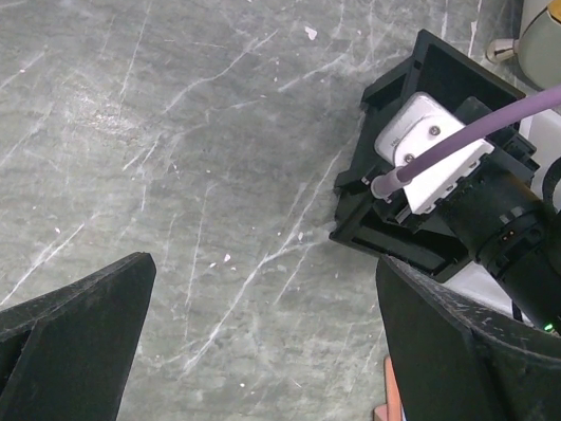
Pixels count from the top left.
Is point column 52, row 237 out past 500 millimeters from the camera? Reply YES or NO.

NO

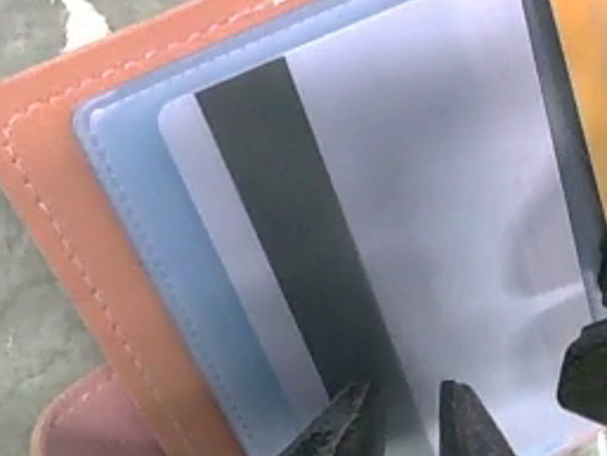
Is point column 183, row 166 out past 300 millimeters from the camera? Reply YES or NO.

NO

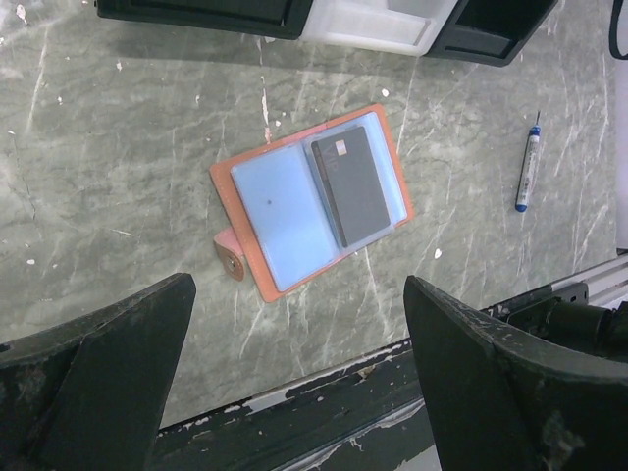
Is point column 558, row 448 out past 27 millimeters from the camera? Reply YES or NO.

YES

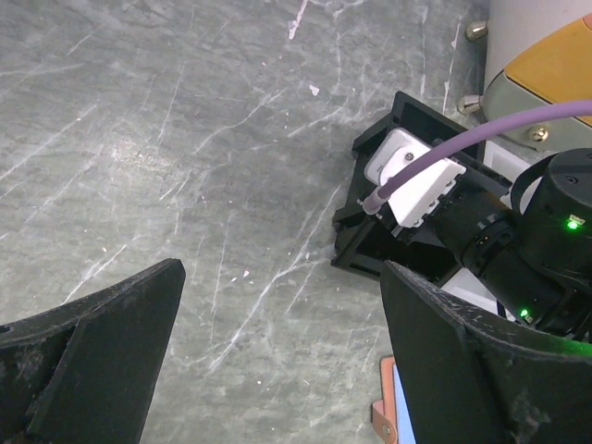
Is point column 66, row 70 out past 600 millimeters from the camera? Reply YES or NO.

NO

